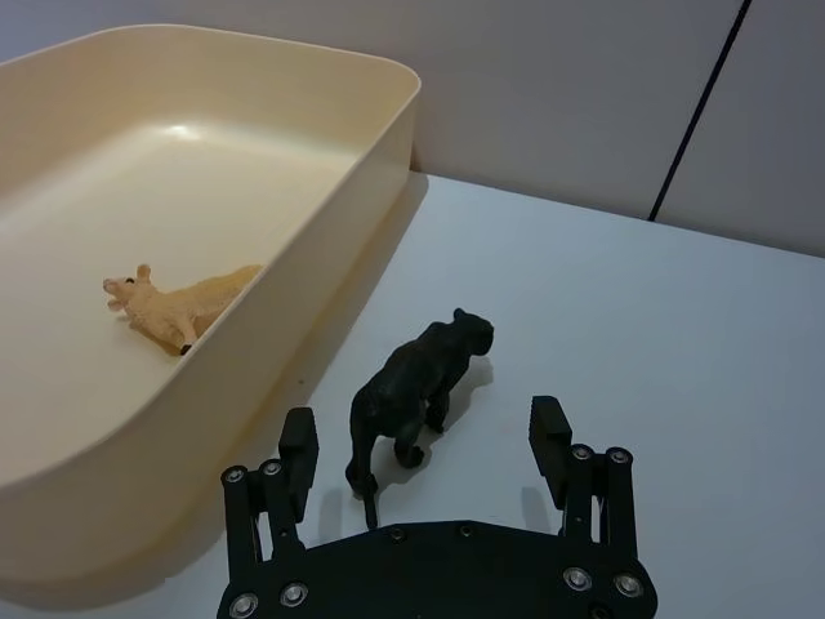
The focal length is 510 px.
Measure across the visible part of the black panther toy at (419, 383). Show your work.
Actual size ≈ 9.0 cm
Edges: (349, 484), (468, 314)
Size in pixels = √((468 - 349)² + (484 - 314)²) = 208 px
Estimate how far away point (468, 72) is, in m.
0.36
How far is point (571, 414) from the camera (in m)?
0.25
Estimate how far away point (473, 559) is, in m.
0.11
